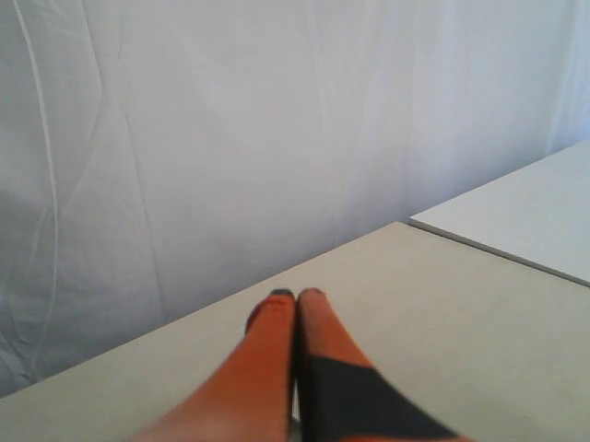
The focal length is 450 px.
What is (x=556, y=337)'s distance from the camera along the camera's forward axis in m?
0.719

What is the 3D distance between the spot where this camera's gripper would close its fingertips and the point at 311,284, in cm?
77.9

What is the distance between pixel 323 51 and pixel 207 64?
0.258 m

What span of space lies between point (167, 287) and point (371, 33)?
2.256 ft

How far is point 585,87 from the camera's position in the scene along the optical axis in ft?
5.547

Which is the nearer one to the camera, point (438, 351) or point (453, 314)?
point (438, 351)

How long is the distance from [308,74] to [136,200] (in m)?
0.424

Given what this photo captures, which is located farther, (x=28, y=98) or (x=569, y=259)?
(x=569, y=259)

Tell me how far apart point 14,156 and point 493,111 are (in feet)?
4.079

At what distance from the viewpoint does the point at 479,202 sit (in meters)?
1.199

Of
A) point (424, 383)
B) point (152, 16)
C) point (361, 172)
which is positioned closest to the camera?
point (424, 383)

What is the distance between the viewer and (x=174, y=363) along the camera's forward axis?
682 mm

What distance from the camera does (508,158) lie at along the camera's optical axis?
1.514 m

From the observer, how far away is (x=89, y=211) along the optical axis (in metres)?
0.760

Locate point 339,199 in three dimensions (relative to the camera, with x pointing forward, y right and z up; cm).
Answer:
(109.0, 11.0, 0.2)

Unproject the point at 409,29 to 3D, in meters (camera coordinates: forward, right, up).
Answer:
(1.062, 0.269, 0.399)

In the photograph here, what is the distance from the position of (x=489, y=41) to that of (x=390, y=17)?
398 mm

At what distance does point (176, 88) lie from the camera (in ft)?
2.600

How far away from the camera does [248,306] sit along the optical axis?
81.2 centimetres

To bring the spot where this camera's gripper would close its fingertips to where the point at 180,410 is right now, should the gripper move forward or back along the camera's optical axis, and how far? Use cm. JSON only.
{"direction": "back", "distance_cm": 5.4}

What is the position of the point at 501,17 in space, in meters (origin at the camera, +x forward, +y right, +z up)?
(1.248, 0.564, 0.498)

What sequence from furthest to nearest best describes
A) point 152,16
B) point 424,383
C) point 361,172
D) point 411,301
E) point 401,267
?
point 361,172 → point 401,267 → point 411,301 → point 152,16 → point 424,383

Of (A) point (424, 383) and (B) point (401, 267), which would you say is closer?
(A) point (424, 383)

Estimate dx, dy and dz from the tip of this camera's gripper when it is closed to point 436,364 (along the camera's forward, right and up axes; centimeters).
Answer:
(55.3, 20.8, -21.0)

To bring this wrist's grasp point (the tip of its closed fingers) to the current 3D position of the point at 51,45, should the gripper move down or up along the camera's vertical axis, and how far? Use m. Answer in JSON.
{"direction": "up", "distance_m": 0.257}

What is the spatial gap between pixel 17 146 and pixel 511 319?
82.3cm

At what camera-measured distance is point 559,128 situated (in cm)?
166.3
